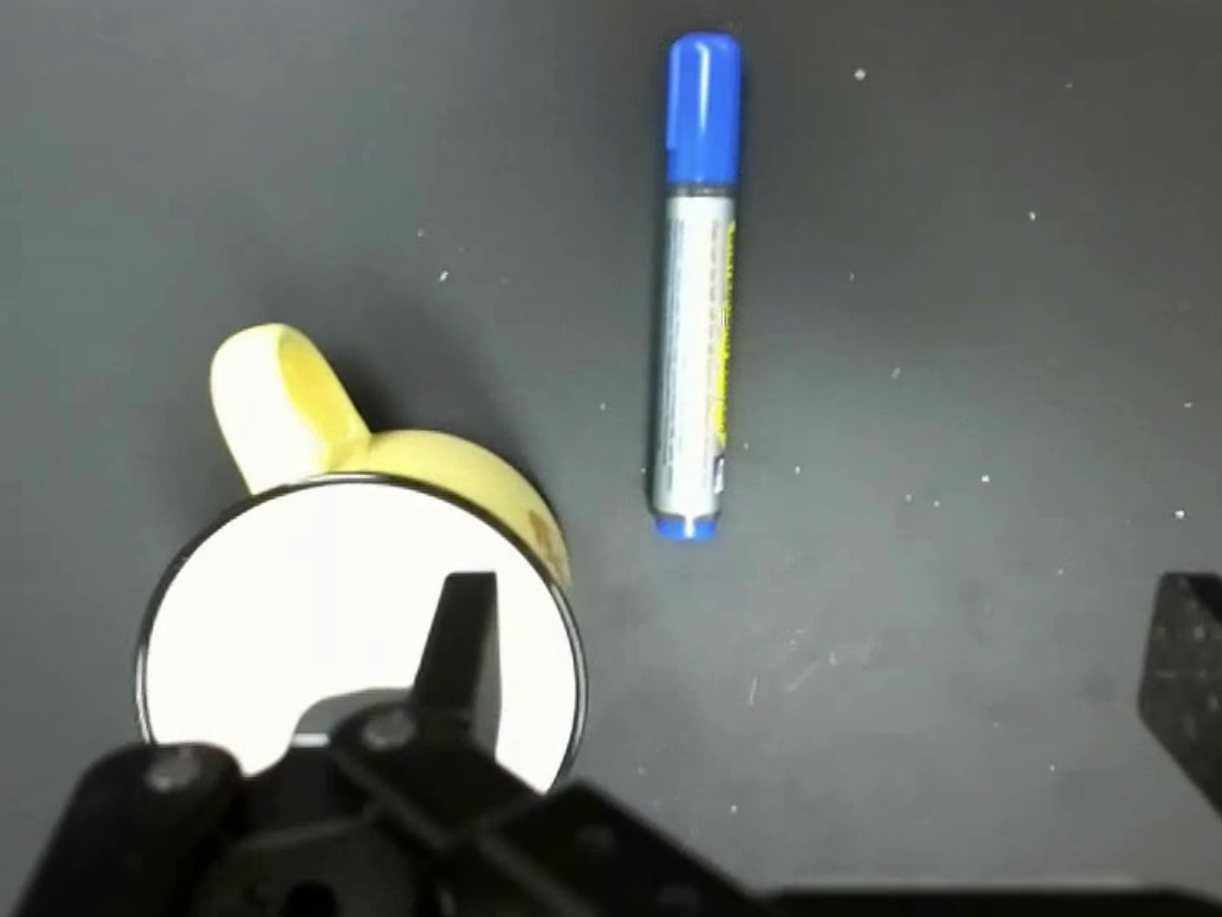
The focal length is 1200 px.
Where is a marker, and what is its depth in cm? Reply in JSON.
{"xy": [697, 322], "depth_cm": 30.9}
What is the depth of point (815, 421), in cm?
33.2
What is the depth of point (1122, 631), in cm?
34.5
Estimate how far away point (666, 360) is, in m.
0.316
